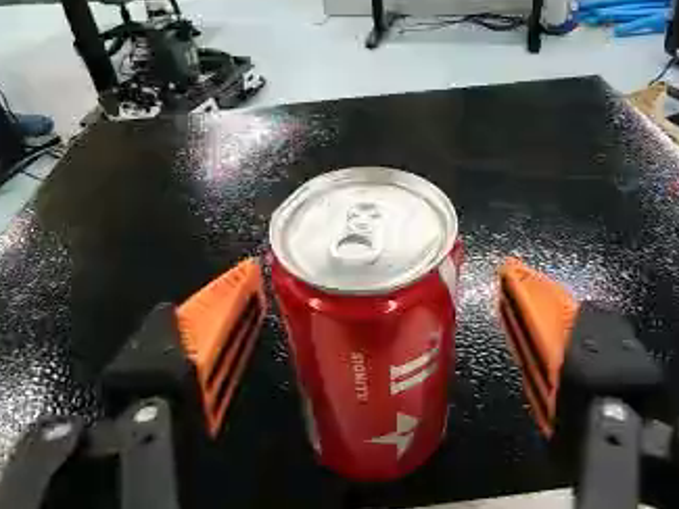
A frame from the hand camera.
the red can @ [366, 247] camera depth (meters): 0.14
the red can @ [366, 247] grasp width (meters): 0.05
